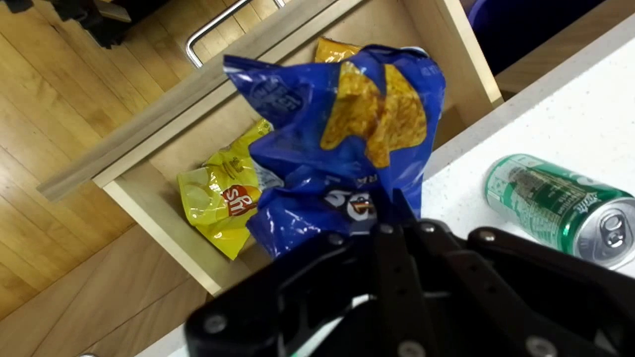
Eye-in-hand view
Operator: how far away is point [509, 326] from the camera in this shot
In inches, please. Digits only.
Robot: 3.0
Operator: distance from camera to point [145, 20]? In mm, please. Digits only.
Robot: 983
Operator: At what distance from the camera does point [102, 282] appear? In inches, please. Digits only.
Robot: 31.0
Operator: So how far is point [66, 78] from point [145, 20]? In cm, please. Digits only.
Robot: 27.4
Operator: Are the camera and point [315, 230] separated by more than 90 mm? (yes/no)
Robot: Yes
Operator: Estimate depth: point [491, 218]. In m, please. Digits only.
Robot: 0.337
